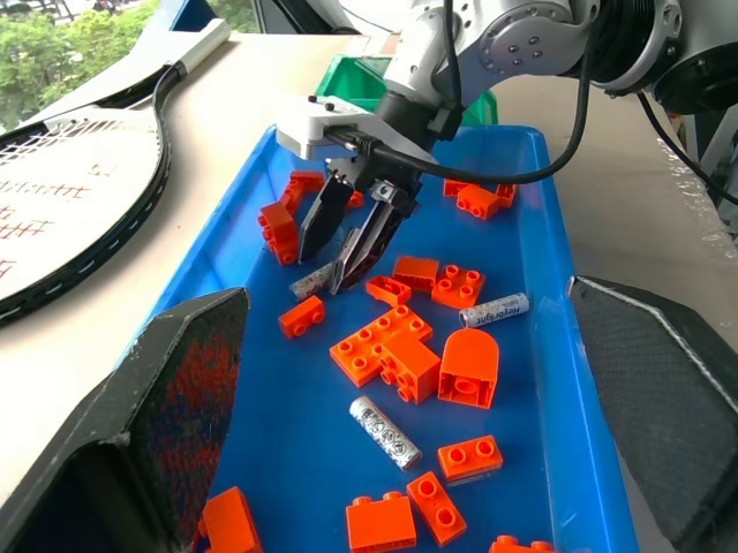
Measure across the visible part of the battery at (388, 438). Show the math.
Actual size ≈ 4.6 cm
Edges: (352, 402), (414, 463)
Apparent size = √((414 − 352)² + (463 − 402)²) = 87 px
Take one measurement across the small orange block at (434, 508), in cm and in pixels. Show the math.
Actual size ≈ 1.4 cm
Edges: (423, 516), (449, 500)
Apparent size = √((449 − 423)² + (516 − 500)²) = 31 px
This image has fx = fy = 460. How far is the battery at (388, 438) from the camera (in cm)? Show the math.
Depth = focal length × actual size ÷ apparent size = 460 × 4.6 ÷ 87 = 24.3 cm
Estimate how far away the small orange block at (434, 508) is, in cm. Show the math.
Depth = focal length × actual size ÷ apparent size = 460 × 1.4 ÷ 31 = 20.8 cm
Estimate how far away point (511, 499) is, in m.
0.220
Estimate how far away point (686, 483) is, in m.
0.064
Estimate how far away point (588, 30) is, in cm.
24.7
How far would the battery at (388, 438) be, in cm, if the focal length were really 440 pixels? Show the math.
Depth = focal length × actual size ÷ apparent size = 440 × 4.6 ÷ 87 = 23.3 cm
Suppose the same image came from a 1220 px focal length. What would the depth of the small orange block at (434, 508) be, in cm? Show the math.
Depth = focal length × actual size ÷ apparent size = 1220 × 1.4 ÷ 31 = 55.1 cm
